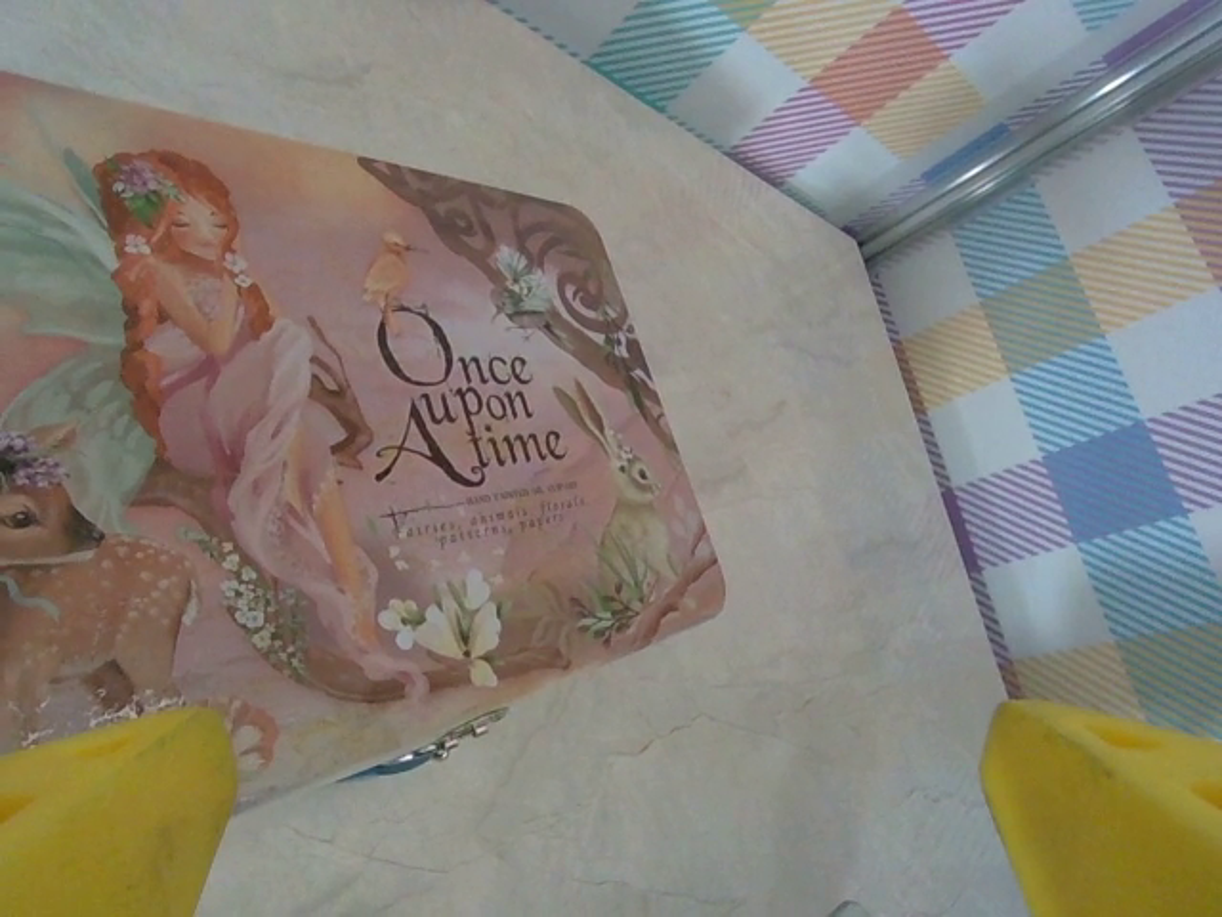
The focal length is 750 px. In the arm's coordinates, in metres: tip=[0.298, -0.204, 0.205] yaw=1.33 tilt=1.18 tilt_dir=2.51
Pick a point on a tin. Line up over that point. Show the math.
Tin: at (344, 440)
Spot straight below the gripper: (271, 823)
Offset right in the picture ≈ -0.003 m
Offset up in the picture ≈ 0.093 m
Picture right, in the arm's axes = (cos(yaw), sin(yaw)) = (cos(1.33), sin(1.33)) = (0.238, 0.971)
Picture up, in the arm's axes = (-sin(yaw), cos(yaw)) = (-0.971, 0.238)
Move = offset right · picture right + offset up · picture up = -0.003 · (0.238, 0.971) + 0.093 · (-0.971, 0.238) = (-0.091, 0.019) m
New position = tip + move = (0.298, -0.204) + (-0.091, 0.019) = (0.207, -0.185) m
Length of the move = √((-0.091)² + 0.019²) = 0.093 m
Lined up to begin with (within 0.02 m)? 0.093 ≥ 0.02, so no
